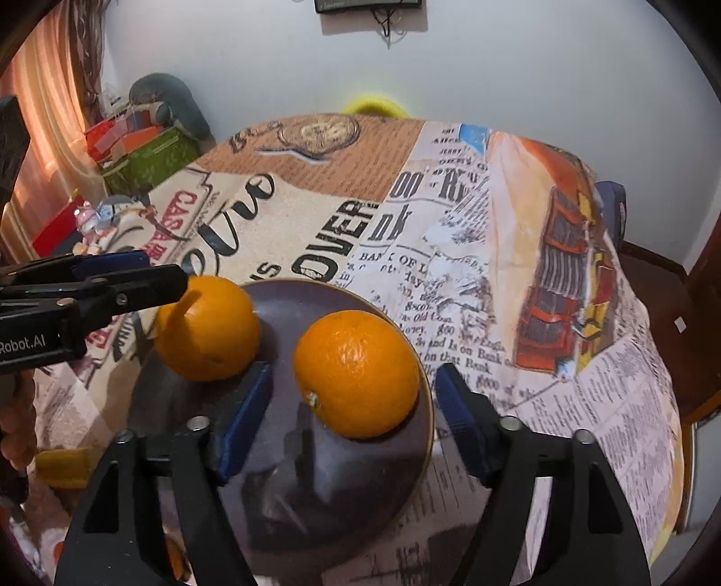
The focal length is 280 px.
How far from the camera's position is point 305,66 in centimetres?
85.0

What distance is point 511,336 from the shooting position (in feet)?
0.567

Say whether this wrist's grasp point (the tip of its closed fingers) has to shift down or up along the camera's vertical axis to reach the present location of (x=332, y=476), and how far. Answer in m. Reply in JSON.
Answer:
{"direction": "down", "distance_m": 0.058}

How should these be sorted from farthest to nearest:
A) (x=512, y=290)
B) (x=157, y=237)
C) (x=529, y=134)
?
(x=529, y=134) → (x=157, y=237) → (x=512, y=290)

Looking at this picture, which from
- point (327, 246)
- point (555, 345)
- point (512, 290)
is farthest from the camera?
point (327, 246)

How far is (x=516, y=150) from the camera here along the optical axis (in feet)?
0.966

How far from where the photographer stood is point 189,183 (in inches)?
13.30

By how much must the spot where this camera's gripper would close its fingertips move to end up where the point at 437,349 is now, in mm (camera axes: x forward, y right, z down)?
(43, 54, -4)

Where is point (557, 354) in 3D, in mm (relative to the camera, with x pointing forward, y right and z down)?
(156, 145, 40)

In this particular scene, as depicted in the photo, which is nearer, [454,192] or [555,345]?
[555,345]

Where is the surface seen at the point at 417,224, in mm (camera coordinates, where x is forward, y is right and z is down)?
(254, 62, -70)

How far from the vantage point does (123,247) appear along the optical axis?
26.4 centimetres

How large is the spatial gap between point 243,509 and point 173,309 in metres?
0.117

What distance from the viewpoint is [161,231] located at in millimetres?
299

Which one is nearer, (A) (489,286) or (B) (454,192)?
(A) (489,286)

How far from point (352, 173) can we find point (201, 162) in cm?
25.3

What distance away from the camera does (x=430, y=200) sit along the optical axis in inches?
10.68

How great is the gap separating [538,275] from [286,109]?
4.145 feet

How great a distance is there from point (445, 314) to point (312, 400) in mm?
113

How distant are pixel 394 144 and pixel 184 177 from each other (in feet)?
1.049

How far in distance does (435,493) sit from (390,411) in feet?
0.194

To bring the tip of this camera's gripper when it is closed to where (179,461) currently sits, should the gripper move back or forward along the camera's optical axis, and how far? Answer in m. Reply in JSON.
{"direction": "back", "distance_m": 0.075}

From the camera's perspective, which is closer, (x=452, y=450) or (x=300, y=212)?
(x=452, y=450)

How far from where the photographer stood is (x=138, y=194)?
1.002 meters

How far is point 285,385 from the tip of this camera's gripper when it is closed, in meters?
0.056

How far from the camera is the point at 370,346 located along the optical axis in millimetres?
120

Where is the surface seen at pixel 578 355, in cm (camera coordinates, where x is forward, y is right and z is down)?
(15.2, 16.6, 4.2)
